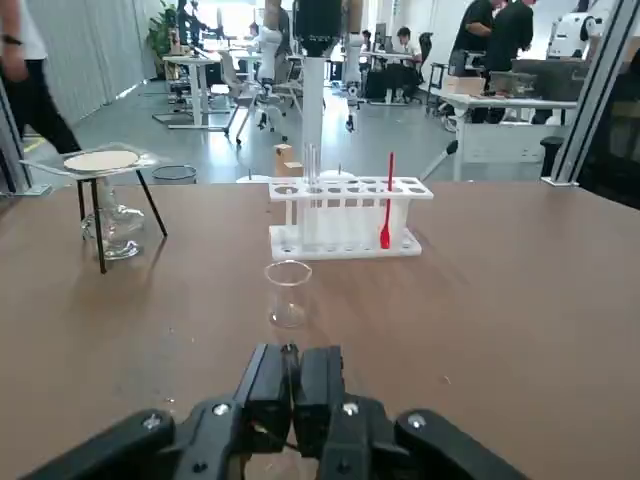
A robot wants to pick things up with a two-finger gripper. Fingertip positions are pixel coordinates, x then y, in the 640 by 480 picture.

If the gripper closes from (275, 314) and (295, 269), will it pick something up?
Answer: Yes

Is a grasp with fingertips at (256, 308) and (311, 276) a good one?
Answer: Yes

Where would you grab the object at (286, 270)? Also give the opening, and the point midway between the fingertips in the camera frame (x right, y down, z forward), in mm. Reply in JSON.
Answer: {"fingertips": [[252, 289], [323, 291]], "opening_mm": 79, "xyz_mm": [-39, 51, 426]}

